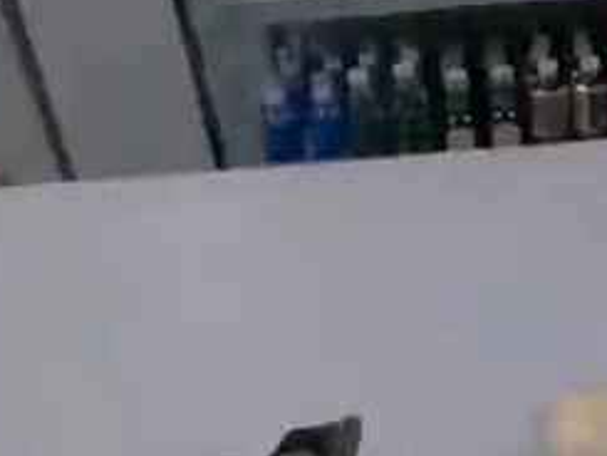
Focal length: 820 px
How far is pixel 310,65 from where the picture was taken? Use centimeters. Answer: roughly 145.0 cm
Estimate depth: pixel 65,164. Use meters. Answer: roughly 2.195 m
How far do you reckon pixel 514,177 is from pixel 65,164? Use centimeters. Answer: roughly 185.7 cm
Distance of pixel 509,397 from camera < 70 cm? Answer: yes
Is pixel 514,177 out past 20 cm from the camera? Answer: yes
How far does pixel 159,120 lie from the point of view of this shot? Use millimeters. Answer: roughly 2100 mm
